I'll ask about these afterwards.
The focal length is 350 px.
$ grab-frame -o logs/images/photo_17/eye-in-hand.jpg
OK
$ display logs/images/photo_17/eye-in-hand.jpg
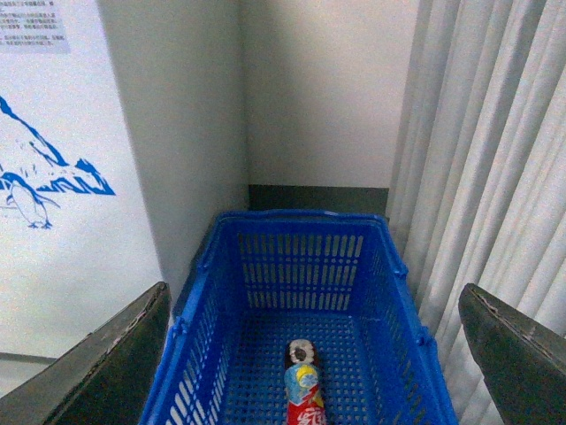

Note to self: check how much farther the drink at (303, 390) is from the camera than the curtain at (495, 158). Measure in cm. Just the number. 15.1
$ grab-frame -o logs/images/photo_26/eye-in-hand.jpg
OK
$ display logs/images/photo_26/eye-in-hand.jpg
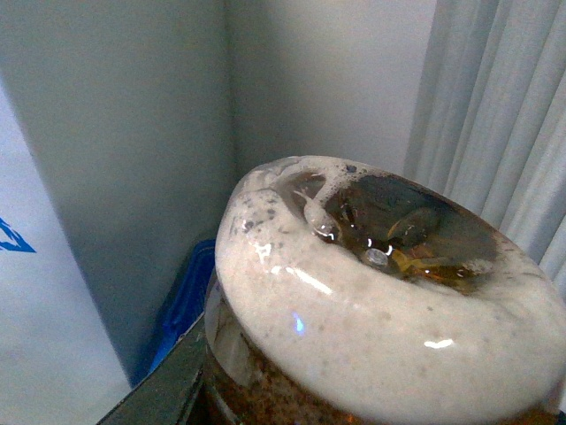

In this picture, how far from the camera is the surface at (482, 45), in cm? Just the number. 47.8
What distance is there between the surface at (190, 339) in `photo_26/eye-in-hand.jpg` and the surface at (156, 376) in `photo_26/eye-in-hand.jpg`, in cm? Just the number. 1.0
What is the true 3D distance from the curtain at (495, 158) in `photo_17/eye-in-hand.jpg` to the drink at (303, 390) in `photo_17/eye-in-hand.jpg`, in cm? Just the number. 44.9
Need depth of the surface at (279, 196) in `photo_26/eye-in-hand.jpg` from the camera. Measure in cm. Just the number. 7.1
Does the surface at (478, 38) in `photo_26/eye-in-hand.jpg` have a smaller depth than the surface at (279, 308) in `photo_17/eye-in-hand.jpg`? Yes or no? Yes.
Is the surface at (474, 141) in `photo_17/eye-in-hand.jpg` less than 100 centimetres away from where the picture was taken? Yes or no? Yes.
